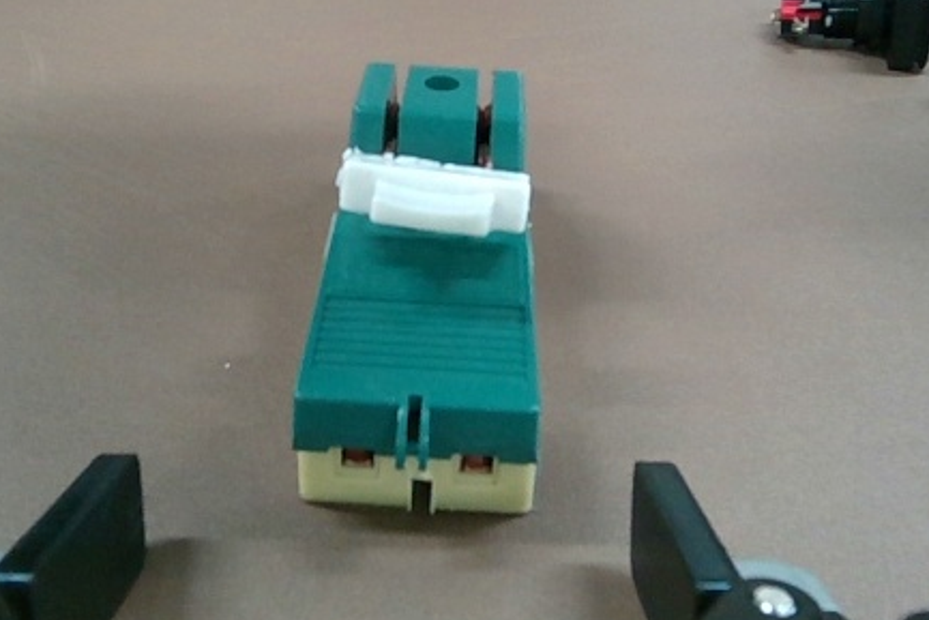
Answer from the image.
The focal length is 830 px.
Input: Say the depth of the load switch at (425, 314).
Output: 16.1 cm
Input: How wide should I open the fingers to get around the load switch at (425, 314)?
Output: 4.3 cm
